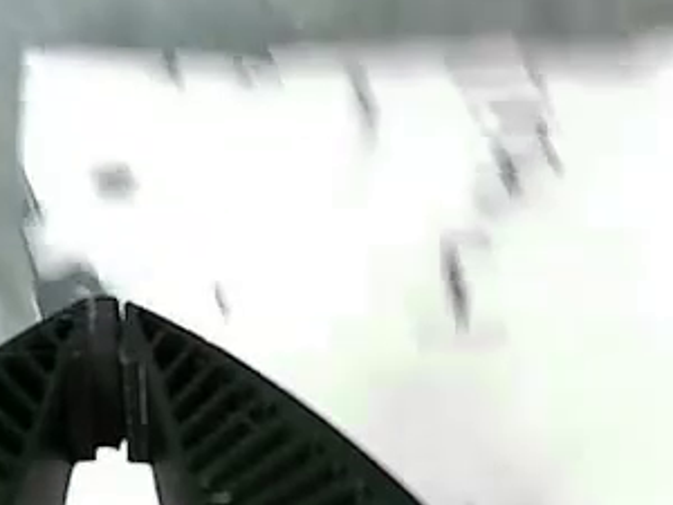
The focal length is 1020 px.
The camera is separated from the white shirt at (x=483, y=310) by 25 centimetres.
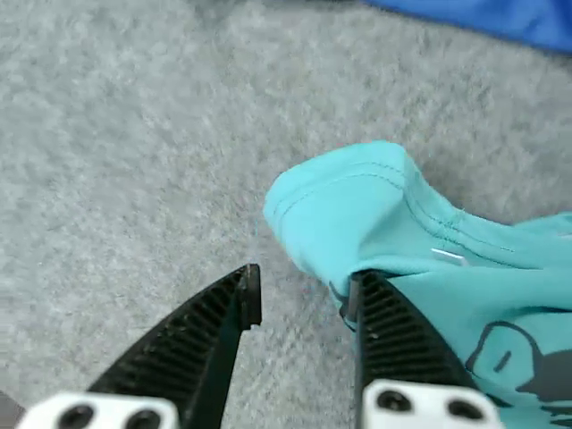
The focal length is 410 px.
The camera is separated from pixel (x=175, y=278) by 25 centimetres.
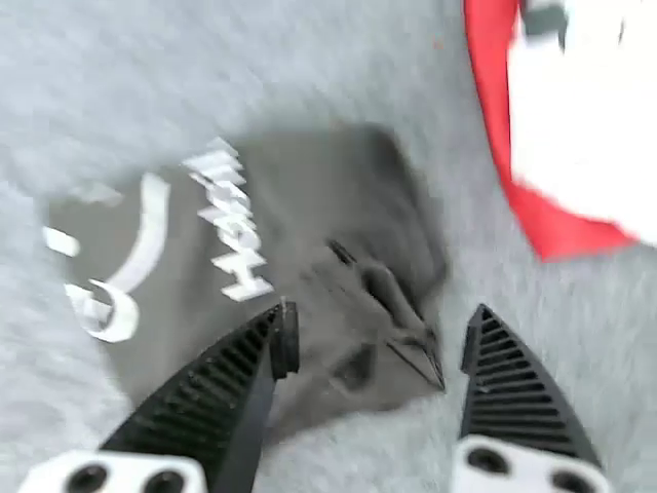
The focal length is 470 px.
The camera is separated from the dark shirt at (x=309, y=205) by 23 centimetres.
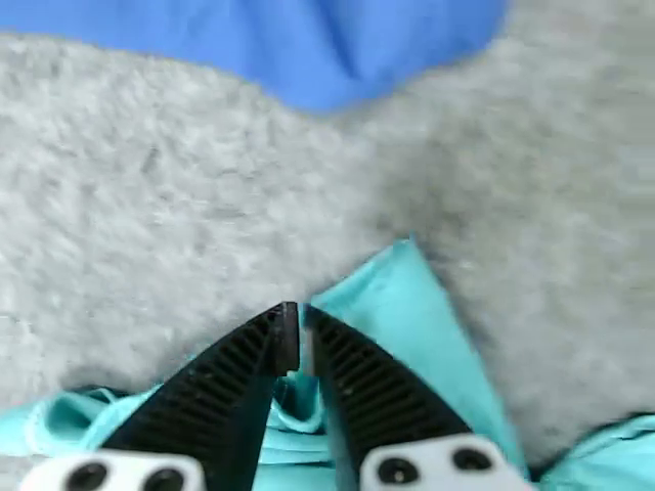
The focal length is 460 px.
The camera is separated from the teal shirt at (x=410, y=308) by 15 centimetres.
